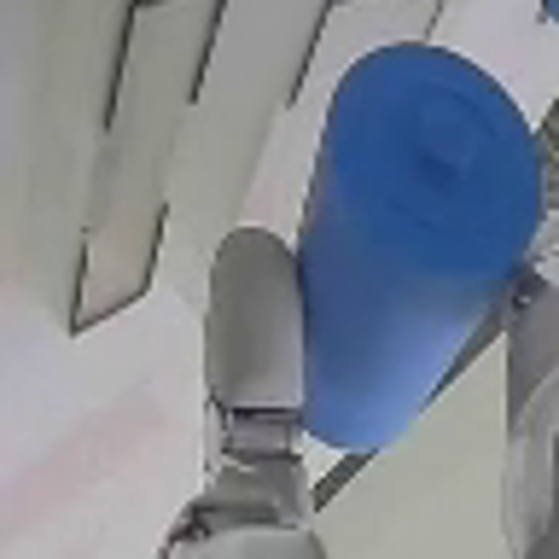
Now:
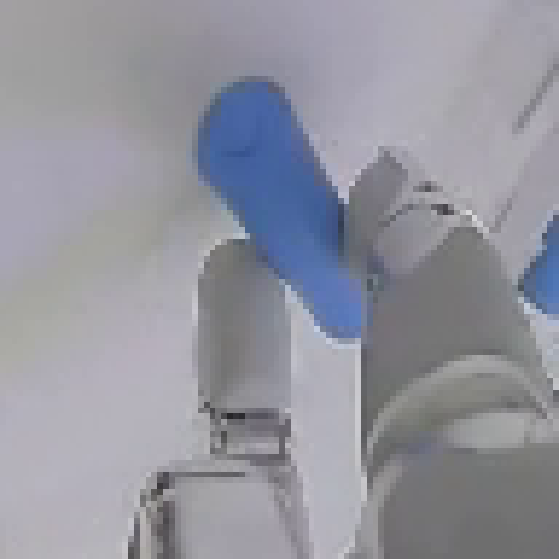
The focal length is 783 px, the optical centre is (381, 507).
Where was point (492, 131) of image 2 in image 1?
[83, 138]
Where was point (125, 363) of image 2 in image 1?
out of view
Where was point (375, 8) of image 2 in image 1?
out of view
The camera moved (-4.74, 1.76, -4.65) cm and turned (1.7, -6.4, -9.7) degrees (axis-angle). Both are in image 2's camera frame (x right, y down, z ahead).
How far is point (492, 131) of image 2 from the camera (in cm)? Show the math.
Same point in image 1: (83, 138)
Lens distortion: too large to triangulate
Estimated depth ~ 15.7 cm
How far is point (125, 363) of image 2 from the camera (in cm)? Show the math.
Same point in image 1: out of view, so can't triangulate
Estimated depth ~ 15.5 cm
